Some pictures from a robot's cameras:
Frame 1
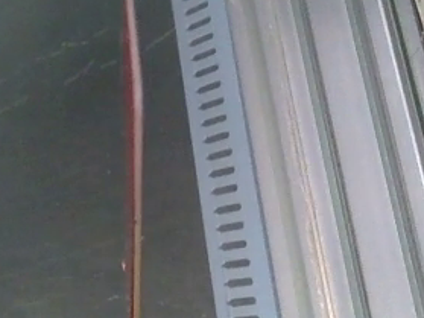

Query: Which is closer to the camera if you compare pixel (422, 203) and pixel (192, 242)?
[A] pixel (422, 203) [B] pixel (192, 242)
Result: [A] pixel (422, 203)
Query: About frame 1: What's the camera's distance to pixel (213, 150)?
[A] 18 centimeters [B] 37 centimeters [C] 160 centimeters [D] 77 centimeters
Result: [B] 37 centimeters
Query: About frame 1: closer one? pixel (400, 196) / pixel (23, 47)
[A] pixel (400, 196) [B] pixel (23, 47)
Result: [A] pixel (400, 196)
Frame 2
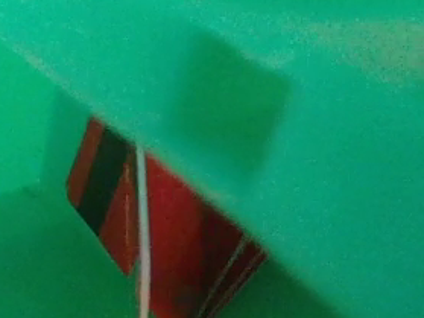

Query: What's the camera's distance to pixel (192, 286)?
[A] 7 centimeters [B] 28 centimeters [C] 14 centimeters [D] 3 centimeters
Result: [C] 14 centimeters
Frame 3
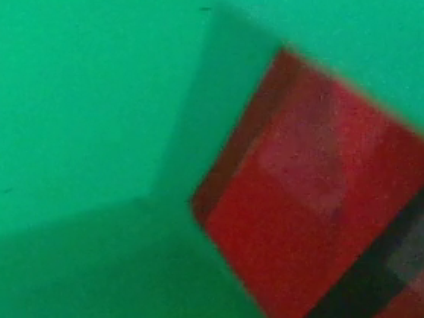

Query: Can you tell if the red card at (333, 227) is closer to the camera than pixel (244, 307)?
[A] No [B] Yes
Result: [B] Yes
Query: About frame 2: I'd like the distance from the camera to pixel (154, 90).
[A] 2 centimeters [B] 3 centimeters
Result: [B] 3 centimeters
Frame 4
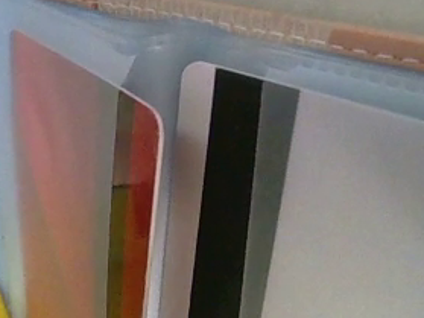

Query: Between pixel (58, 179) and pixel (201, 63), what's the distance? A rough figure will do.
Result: 5 centimeters
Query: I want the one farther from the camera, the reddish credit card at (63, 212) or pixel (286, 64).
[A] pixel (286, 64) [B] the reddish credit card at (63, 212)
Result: [B] the reddish credit card at (63, 212)
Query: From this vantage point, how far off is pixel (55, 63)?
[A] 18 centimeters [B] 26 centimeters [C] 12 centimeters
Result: [C] 12 centimeters
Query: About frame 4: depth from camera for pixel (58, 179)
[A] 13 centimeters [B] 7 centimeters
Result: [A] 13 centimeters
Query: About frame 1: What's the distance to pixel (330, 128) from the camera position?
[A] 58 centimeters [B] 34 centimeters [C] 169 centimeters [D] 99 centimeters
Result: [B] 34 centimeters
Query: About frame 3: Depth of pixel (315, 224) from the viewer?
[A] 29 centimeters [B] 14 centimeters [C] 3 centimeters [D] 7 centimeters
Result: [B] 14 centimeters
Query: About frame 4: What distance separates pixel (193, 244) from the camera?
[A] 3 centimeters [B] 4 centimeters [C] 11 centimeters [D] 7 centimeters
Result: [C] 11 centimeters
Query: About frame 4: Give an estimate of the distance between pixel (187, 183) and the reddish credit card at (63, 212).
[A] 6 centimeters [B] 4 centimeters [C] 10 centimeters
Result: [B] 4 centimeters
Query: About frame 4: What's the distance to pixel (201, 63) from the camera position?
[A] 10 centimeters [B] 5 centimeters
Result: [A] 10 centimeters
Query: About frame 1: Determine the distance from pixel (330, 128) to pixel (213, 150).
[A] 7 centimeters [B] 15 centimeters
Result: [A] 7 centimeters
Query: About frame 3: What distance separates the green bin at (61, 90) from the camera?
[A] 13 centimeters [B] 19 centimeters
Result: [A] 13 centimeters
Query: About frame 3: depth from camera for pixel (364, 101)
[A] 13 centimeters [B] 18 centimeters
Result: [A] 13 centimeters
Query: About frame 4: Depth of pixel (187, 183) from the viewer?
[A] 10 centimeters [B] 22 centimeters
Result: [A] 10 centimeters
